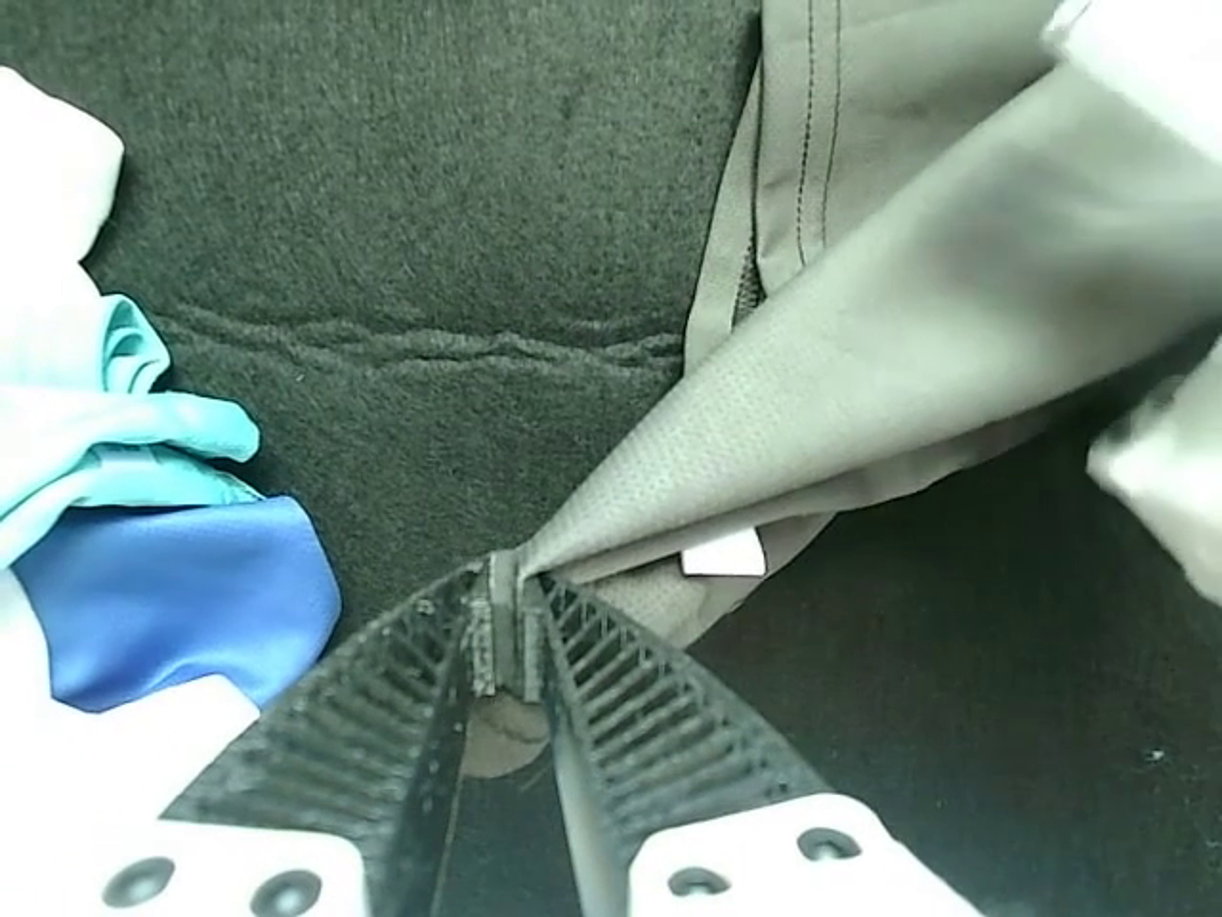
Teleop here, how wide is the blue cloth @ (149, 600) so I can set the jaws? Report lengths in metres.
It measures about 0.043 metres.
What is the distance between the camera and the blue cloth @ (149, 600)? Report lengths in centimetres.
20.3 centimetres, roughly.
